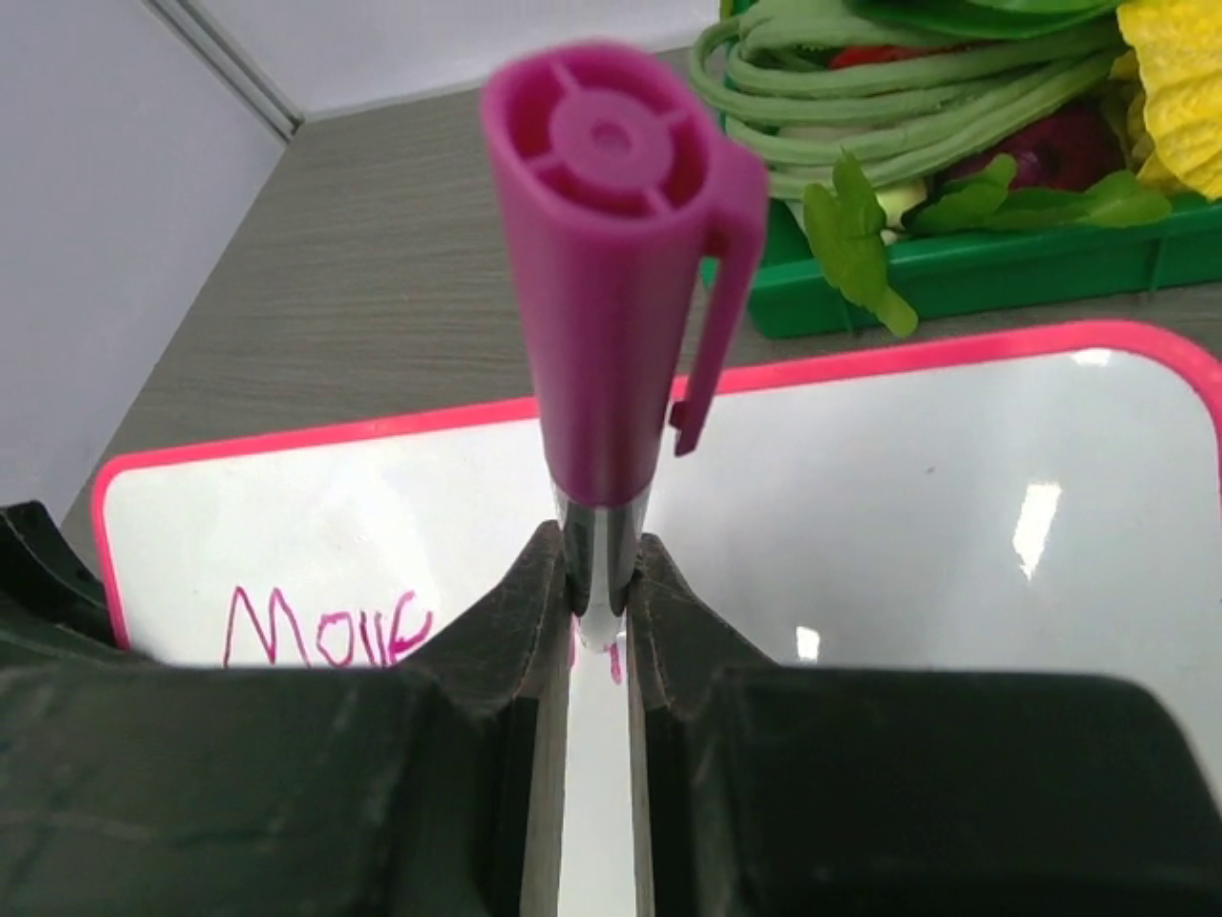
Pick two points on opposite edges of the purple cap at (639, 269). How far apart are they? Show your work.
Actual size ≈ 1.7 cm
Edge pixels: (518, 292), (762, 246)
Apparent size = √((762 - 518)² + (292 - 246)²) = 248 px
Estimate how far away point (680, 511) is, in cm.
18.3
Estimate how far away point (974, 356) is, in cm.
15.0
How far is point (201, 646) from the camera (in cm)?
26.6
